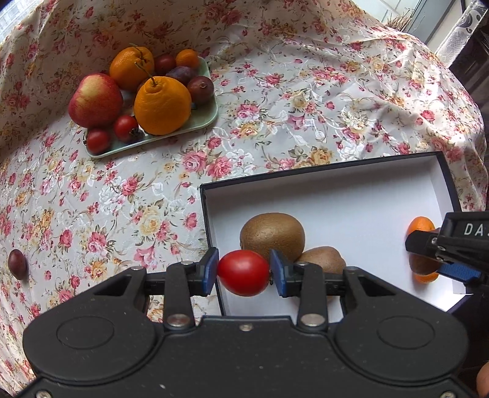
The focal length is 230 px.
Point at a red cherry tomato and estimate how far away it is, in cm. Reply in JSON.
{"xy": [244, 273], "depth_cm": 12.7}
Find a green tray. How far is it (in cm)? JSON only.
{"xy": [202, 122], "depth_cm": 26.2}
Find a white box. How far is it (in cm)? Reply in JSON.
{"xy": [336, 196], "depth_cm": 23.8}
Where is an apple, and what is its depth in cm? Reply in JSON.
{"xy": [95, 100], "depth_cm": 20.3}
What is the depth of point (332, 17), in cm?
31.9
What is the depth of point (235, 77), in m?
0.29
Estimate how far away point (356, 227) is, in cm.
23.0
